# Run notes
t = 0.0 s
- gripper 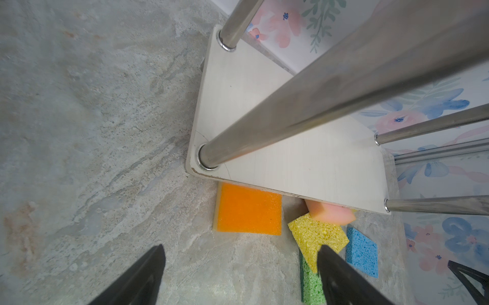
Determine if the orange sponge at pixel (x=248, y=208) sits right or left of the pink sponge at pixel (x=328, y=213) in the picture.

left

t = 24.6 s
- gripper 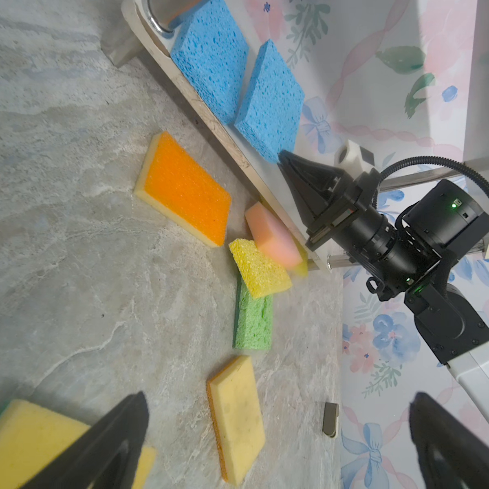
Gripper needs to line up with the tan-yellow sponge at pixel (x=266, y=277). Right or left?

left

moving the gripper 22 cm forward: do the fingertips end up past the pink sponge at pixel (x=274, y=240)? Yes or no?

no

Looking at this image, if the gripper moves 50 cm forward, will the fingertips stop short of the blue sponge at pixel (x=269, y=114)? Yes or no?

no

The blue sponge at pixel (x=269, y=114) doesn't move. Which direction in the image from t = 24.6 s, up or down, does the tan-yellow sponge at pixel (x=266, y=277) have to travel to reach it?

up

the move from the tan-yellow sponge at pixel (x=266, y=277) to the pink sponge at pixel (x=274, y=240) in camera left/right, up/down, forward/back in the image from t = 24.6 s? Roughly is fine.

right 1 cm / up 5 cm / forward 2 cm

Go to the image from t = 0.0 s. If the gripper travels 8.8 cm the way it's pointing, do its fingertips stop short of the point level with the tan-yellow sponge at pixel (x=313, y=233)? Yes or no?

yes

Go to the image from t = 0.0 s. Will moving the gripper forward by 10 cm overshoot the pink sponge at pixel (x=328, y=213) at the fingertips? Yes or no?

no

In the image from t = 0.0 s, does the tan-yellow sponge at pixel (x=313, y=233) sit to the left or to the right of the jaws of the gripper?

right

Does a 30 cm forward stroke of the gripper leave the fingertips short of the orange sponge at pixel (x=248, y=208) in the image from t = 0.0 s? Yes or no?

no

